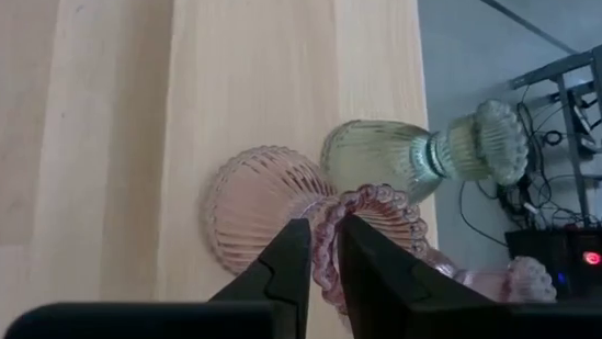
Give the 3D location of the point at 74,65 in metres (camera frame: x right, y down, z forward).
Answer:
(-0.185, -0.085, 0.283)

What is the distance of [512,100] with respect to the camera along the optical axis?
2.394m

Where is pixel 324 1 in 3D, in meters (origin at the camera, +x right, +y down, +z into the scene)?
(0.016, -0.114, 0.243)

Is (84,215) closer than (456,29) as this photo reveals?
Yes

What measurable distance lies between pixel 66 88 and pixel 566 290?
226.6 centimetres

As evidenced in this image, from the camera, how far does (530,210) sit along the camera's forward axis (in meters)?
2.140

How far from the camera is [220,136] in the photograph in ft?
0.609

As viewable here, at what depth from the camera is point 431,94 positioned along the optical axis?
6.326 feet

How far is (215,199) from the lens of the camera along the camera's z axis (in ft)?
0.568

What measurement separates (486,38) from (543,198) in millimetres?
1092

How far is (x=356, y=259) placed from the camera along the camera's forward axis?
8.3 centimetres

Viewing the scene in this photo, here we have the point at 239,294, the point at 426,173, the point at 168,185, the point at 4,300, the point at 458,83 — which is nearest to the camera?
the point at 239,294

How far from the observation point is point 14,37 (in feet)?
0.863

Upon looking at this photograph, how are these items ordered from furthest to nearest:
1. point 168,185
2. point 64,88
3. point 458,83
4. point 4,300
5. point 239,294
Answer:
point 458,83, point 64,88, point 4,300, point 168,185, point 239,294

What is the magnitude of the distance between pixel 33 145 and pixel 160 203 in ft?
0.549

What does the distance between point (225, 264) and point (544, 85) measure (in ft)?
9.736

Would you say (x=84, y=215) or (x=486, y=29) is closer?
(x=84, y=215)

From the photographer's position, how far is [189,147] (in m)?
0.176

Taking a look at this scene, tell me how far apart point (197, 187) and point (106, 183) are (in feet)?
0.493

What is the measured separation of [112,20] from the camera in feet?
1.000

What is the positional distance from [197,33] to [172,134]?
5.8cm

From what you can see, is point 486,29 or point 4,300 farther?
point 486,29

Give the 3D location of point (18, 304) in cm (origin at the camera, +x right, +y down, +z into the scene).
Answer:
(-19.6, 9.3, 23.9)
